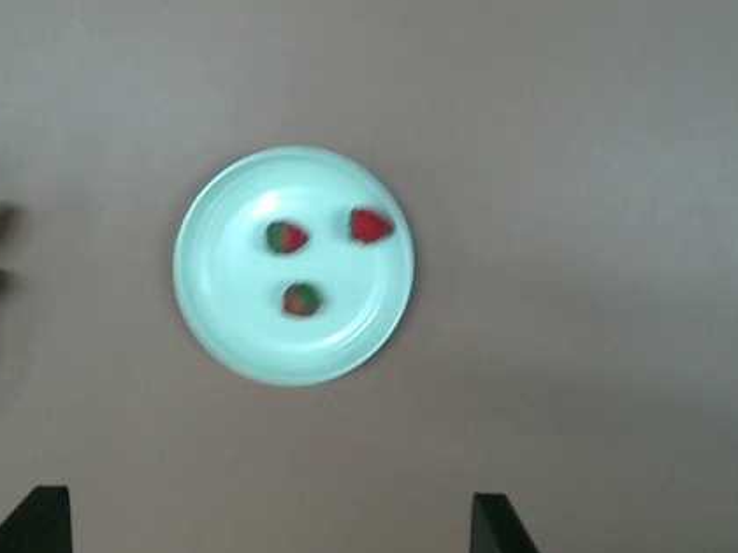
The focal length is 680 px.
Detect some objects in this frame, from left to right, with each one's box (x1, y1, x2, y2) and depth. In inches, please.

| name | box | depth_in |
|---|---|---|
| turquoise plate | [174, 147, 415, 386] | 23.5 |
| red strawberry | [265, 221, 309, 255] | 22.0 |
| red strawberry | [283, 283, 322, 318] | 22.8 |
| red strawberry | [350, 207, 394, 244] | 22.0 |

